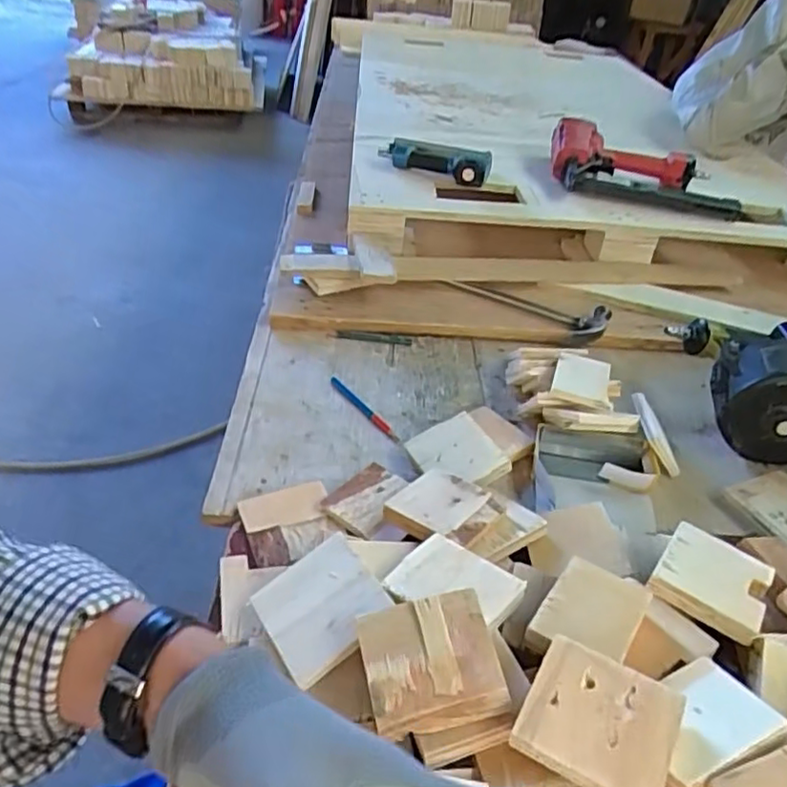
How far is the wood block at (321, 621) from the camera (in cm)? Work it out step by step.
Opposite edges: (275, 651), (374, 575)
Actual span parallel to the image plane ≈ 9.6 cm
Span in pixels = √((374 − 275)² + (651 − 575)²) = 125 px
Focal length ≈ 650 px
Distance = focal length × actual span / span in pixels = 650 × 9.6 / 125 = 49.9 cm
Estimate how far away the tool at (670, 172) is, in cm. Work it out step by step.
Opposite edges: (550, 167), (740, 203)
Actual span parallel to the image plane ≈ 34.5 cm
Span in pixels = √((740 − 550)² + (203 − 167)²) = 193 px
Distance = focal length × actual span / span in pixels = 650 × 34.5 / 193 = 116.2 cm
